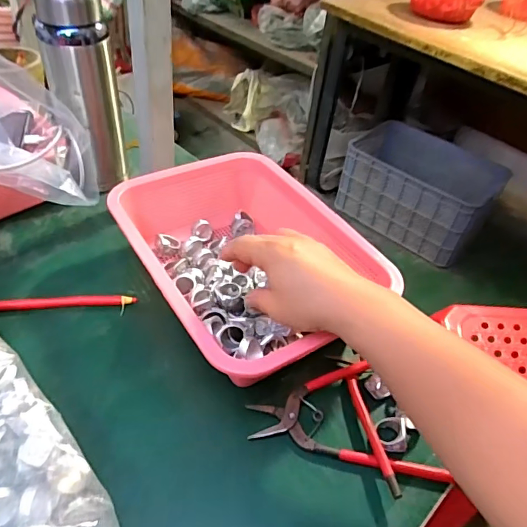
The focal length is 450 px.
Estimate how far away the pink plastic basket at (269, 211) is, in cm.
44.8
